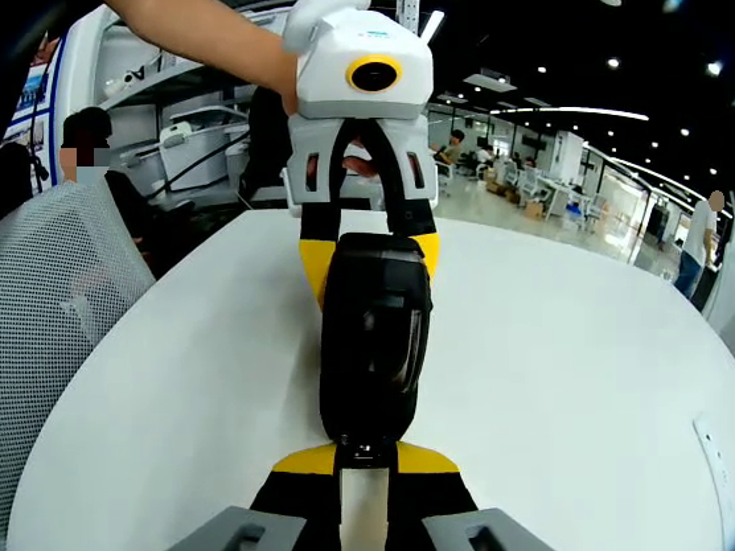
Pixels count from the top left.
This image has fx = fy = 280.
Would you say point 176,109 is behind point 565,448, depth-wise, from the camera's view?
yes
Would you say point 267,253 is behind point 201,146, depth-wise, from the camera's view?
no
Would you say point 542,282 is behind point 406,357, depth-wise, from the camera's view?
yes
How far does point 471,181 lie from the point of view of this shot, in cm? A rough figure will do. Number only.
509
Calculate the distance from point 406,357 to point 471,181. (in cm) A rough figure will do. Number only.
572
